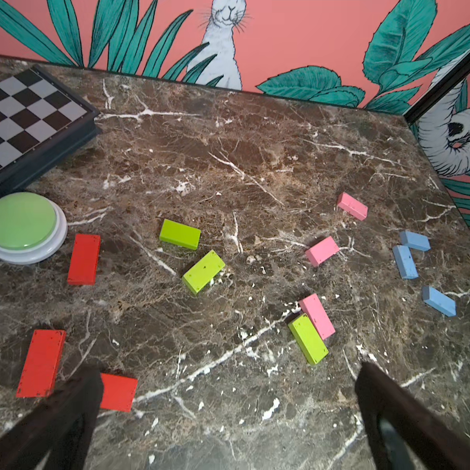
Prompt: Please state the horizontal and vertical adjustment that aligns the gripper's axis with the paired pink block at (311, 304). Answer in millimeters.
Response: 131 mm right; 198 mm down

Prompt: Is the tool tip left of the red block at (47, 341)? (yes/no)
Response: no

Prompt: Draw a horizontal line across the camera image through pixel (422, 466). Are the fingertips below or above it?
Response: above

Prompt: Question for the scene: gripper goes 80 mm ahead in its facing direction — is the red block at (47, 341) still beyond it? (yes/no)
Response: yes

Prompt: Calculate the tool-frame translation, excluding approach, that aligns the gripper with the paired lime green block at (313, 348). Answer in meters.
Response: 0.125 m right; 0.230 m down

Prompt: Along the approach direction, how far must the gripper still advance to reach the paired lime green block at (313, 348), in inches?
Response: approx. 8.0 in

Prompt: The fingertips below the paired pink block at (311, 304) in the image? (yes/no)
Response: yes

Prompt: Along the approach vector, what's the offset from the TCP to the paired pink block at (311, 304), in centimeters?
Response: approx. 25.4 cm

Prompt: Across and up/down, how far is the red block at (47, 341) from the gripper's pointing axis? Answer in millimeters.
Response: 199 mm left; 148 mm down

